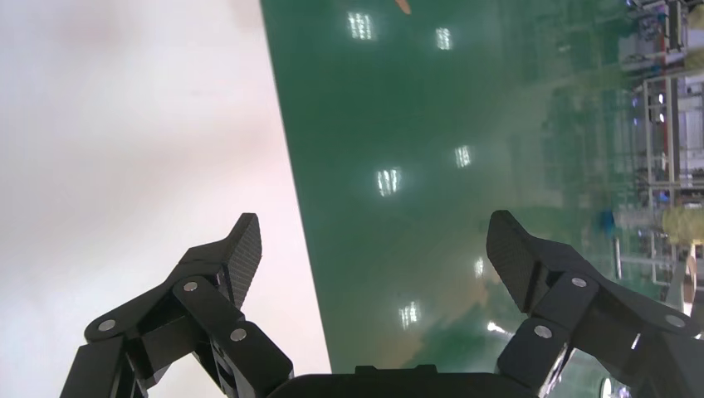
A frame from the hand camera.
What's the camera depth reading for pixel (343, 54)?
Roughly 16.1 inches.
What's the camera depth reading for pixel (50, 187)?
Roughly 8.7 inches.
What's the camera depth reading for pixel (178, 370)?
Roughly 10.8 inches.
What's the camera depth reading for pixel (303, 103)?
Roughly 14.4 inches.
What's the camera depth reading for pixel (517, 371)?
Roughly 2.8 inches.
